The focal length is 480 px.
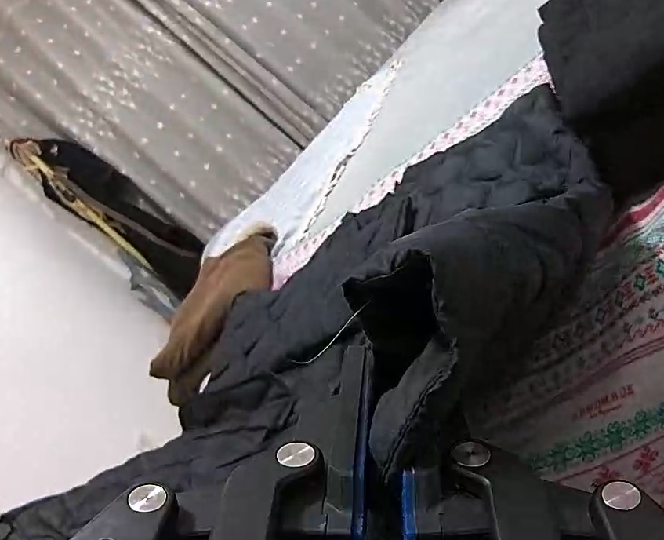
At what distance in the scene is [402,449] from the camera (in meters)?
0.083

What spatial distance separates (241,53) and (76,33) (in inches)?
42.10

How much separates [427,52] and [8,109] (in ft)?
8.573

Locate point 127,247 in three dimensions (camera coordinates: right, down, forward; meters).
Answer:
(-1.174, -0.112, 2.598)

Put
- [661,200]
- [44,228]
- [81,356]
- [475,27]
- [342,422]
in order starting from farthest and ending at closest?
[44,228], [81,356], [475,27], [661,200], [342,422]

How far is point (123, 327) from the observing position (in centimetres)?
232.3

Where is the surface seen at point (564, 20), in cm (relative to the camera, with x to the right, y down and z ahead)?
(22.6, -24.8, 39.5)

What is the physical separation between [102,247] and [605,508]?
299.2 cm

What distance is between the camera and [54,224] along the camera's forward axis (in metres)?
2.587

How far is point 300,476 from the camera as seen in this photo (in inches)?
3.04

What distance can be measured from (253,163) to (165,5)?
3.693 feet

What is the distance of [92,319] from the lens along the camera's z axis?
2.191 metres

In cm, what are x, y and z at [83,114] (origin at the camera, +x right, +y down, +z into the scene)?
(-149.2, -87.8, 248.7)

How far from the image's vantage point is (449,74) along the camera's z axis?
91.9 centimetres

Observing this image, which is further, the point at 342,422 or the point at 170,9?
the point at 170,9

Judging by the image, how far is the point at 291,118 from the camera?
108.14 inches

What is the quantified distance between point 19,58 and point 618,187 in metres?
3.194

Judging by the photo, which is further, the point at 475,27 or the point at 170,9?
the point at 170,9

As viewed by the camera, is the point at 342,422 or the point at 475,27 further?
the point at 475,27

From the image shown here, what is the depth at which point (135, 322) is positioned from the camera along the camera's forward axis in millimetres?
2436

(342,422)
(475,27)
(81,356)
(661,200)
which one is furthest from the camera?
(81,356)

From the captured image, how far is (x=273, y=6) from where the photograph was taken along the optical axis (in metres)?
2.594

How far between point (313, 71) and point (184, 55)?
781mm
